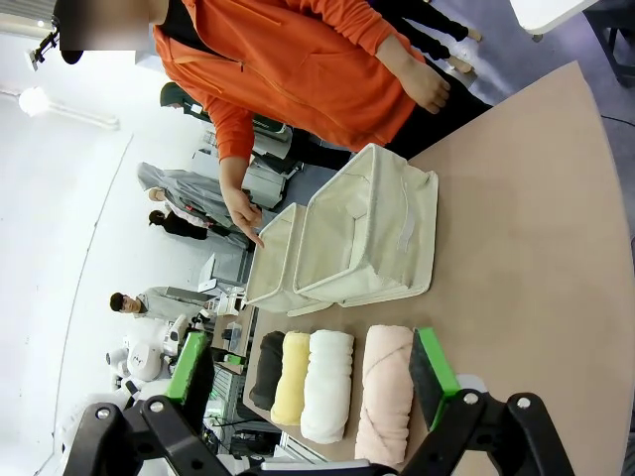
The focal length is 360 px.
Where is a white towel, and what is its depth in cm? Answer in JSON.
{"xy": [327, 384], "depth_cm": 61.0}
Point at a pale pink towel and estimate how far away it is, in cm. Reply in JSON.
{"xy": [387, 401], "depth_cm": 46.6}
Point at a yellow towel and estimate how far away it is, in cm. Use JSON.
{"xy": [288, 407], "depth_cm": 72.4}
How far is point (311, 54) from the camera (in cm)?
72.9
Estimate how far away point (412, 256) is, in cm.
54.9
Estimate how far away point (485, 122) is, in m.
0.52
